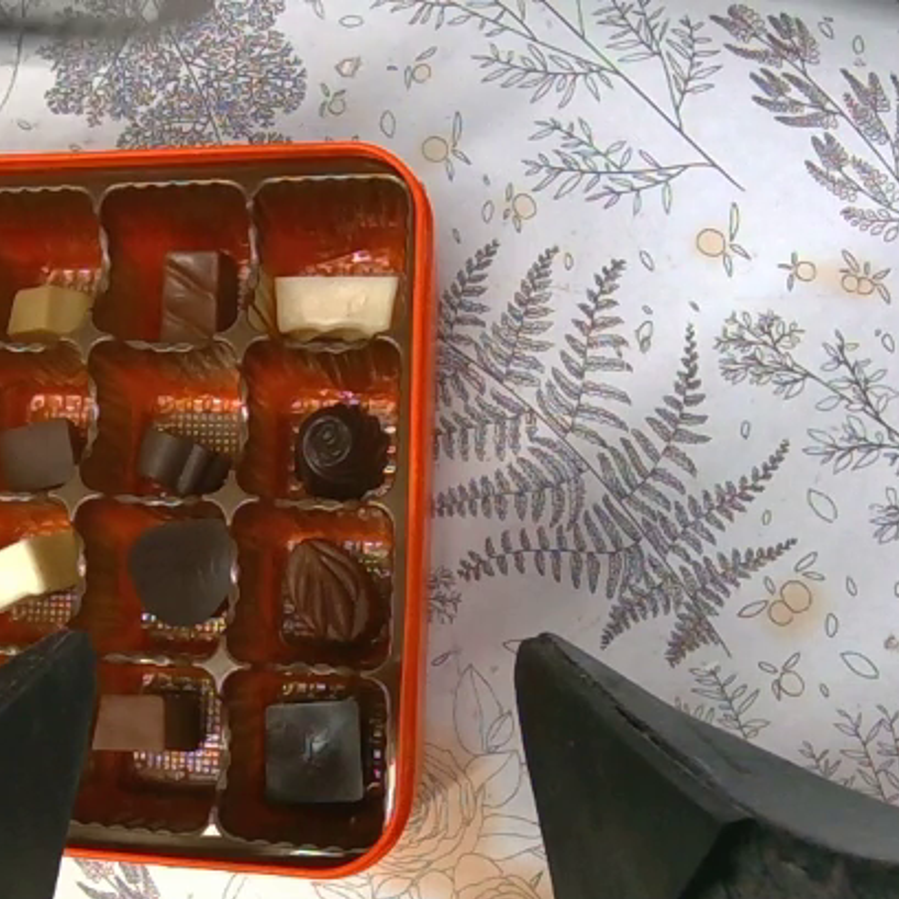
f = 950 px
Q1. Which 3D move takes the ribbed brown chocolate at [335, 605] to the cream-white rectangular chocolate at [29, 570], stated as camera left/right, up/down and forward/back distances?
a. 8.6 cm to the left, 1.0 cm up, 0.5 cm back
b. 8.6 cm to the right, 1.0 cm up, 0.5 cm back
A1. a

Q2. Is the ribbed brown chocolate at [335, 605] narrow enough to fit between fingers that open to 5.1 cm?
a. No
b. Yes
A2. b

